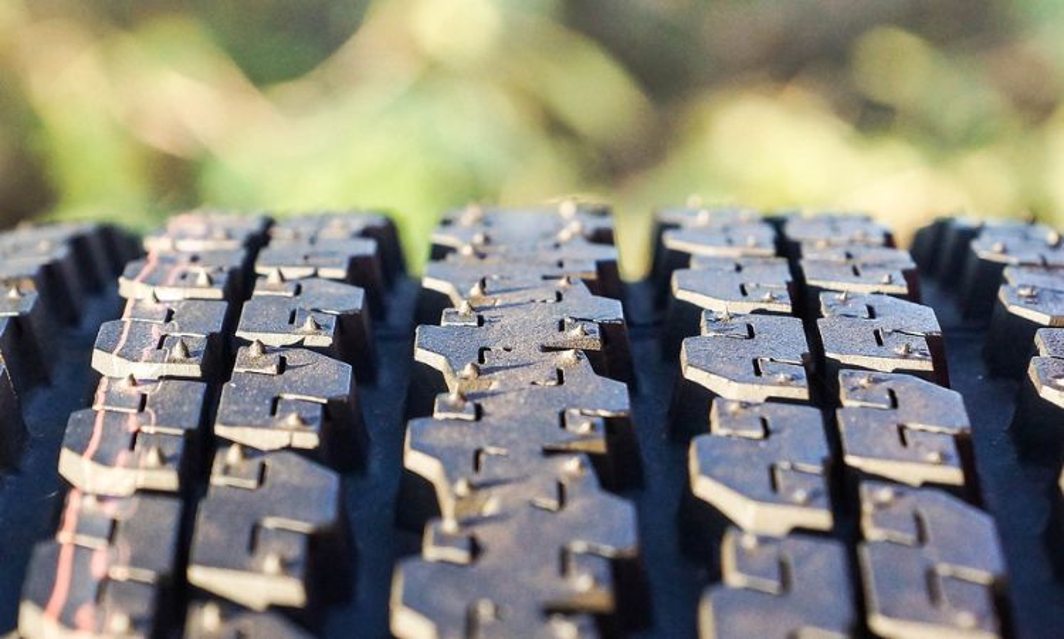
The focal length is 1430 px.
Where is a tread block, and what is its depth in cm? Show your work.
Location: (518, 429)
Edge pixels: (405, 460), (626, 398)
Apparent span = √((626 - 405)² + (460 - 398)²) = 230 px
Actual span ≈ 3.9 cm
Depth = focal length · actual span / apparent span = 1430 · 3.9 / 230 = 24.2 cm
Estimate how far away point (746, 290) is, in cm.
28.7
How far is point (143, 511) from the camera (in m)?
0.229
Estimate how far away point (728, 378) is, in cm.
25.3
